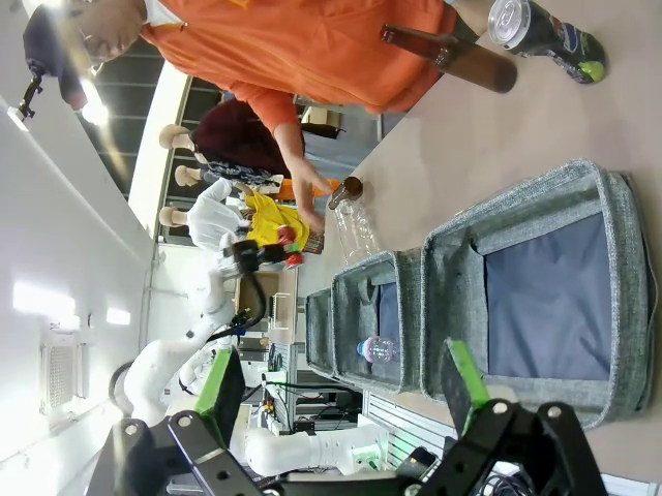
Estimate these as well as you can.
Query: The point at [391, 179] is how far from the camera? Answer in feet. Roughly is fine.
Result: 3 ft
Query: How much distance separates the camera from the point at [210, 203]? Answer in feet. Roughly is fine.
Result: 8 ft
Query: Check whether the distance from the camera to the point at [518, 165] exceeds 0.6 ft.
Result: yes
